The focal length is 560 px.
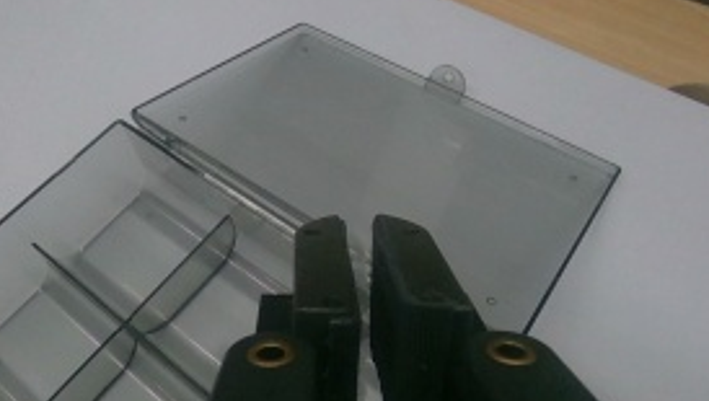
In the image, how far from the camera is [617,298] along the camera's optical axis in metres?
0.237

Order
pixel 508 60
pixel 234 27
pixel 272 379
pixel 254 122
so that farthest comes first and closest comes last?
pixel 234 27, pixel 508 60, pixel 254 122, pixel 272 379

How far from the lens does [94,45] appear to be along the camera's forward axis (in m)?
0.329

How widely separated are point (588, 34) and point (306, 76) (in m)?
0.168

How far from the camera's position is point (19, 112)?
30.0 cm

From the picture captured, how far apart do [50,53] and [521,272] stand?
11.50 inches

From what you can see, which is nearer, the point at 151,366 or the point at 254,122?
the point at 151,366

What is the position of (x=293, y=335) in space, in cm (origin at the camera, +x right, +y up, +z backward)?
(-0.8, -1.8, -7.3)

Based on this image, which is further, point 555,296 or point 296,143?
point 296,143

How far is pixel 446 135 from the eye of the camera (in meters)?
0.280

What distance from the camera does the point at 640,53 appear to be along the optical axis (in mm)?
336

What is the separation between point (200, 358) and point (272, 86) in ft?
0.504

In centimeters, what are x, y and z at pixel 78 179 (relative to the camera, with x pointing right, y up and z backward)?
(-11.7, 0.9, -22.8)

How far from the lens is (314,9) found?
0.341 meters

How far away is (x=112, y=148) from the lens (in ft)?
0.778

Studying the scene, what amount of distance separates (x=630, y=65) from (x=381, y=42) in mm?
137

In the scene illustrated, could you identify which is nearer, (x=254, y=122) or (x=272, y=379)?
(x=272, y=379)

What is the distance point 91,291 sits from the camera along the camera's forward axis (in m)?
0.234

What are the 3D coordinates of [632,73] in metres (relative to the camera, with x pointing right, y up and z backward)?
(0.151, 0.069, -0.326)

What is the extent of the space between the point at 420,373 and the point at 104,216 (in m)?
0.216

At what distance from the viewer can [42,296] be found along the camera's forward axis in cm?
23.4

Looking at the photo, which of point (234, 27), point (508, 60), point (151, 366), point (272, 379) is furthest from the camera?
point (234, 27)

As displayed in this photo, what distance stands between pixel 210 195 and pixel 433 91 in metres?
0.131
